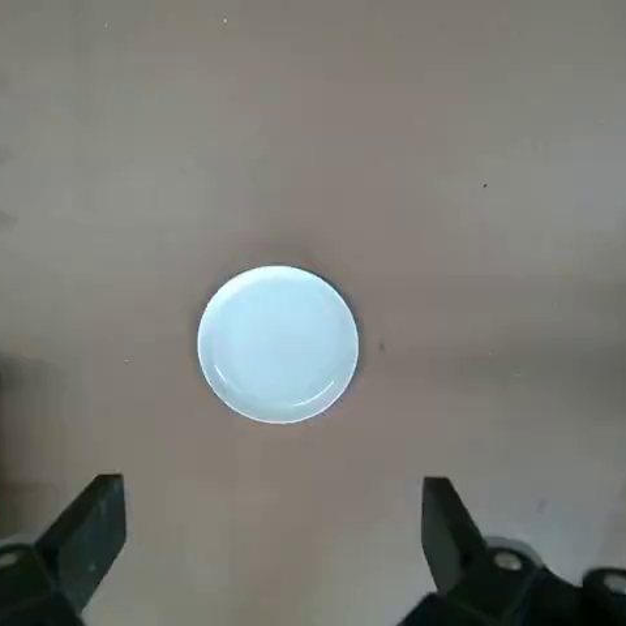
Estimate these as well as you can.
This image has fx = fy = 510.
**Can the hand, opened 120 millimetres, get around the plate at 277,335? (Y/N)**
N

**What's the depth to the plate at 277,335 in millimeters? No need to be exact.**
588 millimetres

